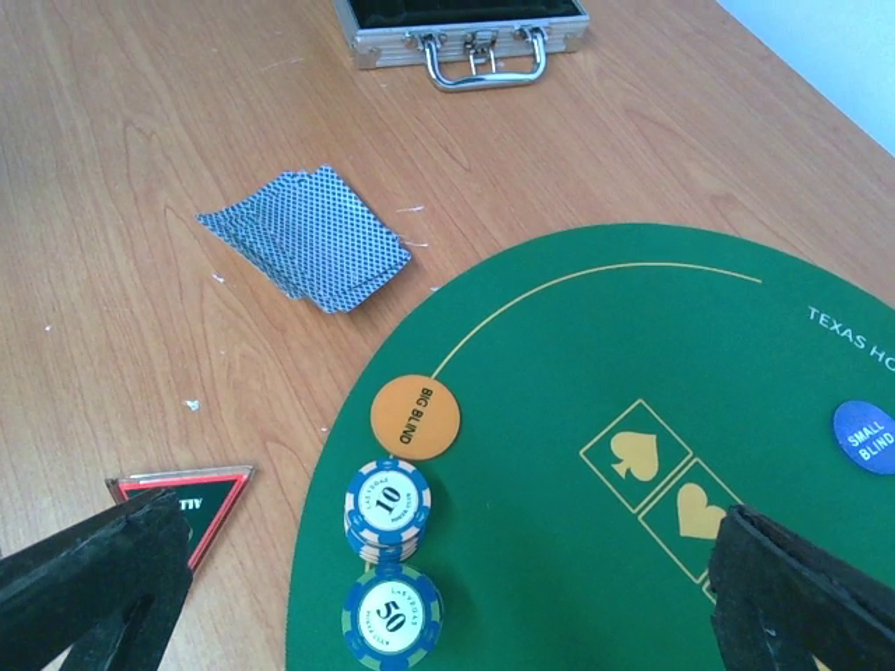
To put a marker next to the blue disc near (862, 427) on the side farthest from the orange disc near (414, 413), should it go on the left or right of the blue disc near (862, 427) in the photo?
Right
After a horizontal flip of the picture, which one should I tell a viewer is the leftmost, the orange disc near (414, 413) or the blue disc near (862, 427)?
The blue disc
